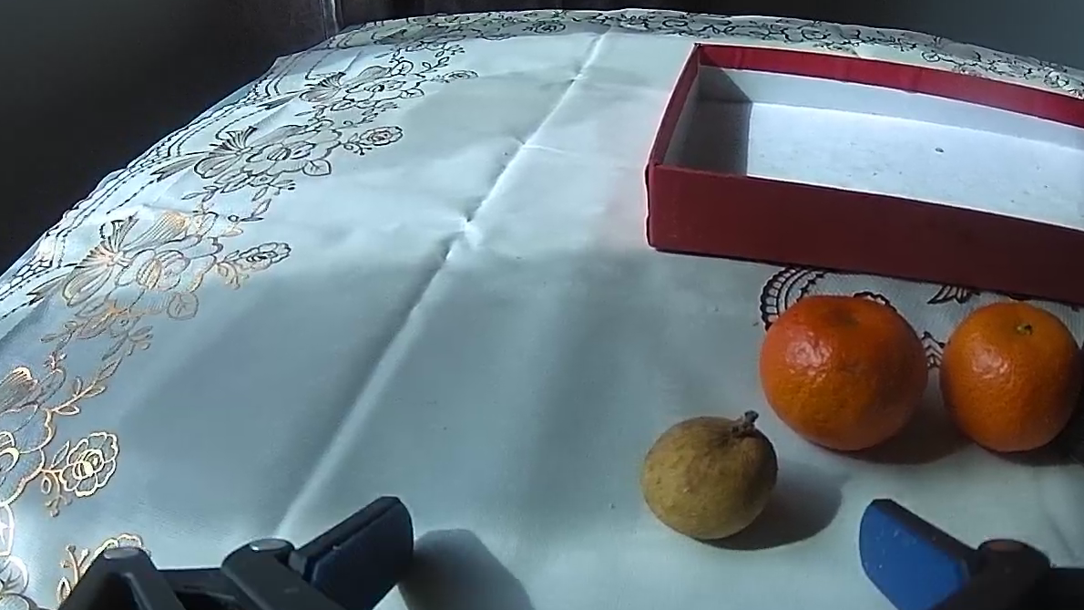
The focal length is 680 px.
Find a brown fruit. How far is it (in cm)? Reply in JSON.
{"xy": [709, 476], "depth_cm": 14.3}
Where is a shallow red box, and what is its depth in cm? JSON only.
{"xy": [840, 163], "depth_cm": 31.4}
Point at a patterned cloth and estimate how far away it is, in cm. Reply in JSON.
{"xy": [384, 273], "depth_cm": 24.2}
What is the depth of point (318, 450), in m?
0.174
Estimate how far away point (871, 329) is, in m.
0.168
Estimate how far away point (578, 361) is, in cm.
20.4
